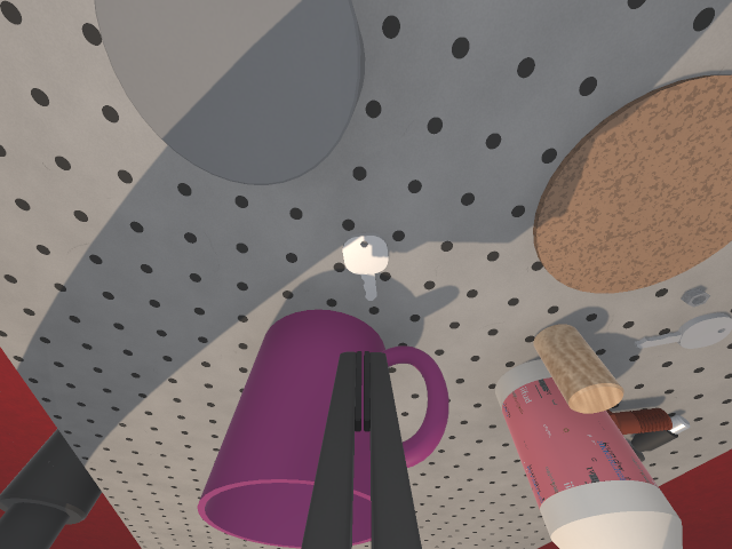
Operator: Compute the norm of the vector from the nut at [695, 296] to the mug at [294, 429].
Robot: Looks like 22.9 cm.
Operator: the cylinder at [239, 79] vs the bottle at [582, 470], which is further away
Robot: The bottle, it's more distant.
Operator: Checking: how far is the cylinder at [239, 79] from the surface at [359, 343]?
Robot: Roughly 13.9 cm.
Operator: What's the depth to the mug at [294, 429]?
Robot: The camera is 12.4 cm from the mug at [294, 429].
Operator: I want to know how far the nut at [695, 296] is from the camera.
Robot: Approximately 17.0 cm.
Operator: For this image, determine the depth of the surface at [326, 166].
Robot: Somewhere near 13.6 cm.
